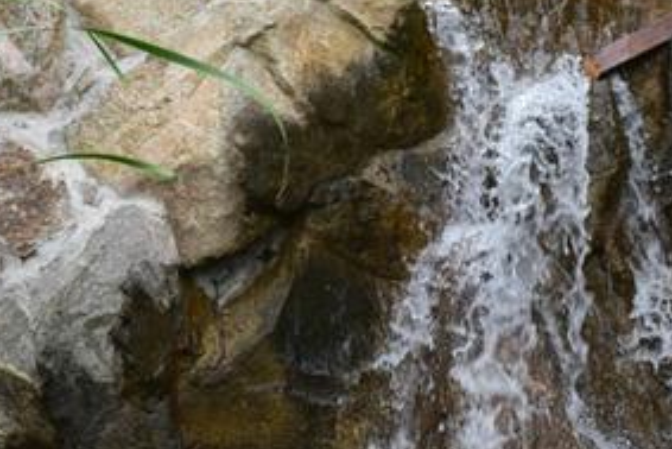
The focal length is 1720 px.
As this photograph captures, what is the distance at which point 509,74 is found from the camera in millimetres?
8283

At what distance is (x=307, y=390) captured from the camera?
7.25 meters

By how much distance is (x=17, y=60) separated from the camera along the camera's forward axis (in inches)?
288

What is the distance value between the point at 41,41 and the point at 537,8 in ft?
8.32

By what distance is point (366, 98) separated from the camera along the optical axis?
7.58 m

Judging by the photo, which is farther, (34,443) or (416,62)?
(416,62)

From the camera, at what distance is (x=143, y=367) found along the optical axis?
6813 mm

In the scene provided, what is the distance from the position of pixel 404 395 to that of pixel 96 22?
7.02 ft

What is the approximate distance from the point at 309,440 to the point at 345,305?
63 centimetres

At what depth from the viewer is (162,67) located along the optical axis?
746 cm

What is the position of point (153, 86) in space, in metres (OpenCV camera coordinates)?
(-0.77, -0.58, 7.35)

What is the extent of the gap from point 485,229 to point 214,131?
140 cm

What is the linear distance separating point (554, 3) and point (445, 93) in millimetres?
918

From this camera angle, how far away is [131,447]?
22.1 ft

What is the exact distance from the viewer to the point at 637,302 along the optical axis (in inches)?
303

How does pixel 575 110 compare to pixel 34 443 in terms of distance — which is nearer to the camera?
pixel 34 443

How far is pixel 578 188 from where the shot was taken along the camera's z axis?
7.84 m

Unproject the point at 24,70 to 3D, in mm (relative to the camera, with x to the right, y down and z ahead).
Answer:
(-1297, -643, 7310)

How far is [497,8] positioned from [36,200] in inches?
106

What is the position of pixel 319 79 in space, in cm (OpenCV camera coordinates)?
(-7, -62, 740)

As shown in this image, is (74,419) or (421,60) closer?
(74,419)
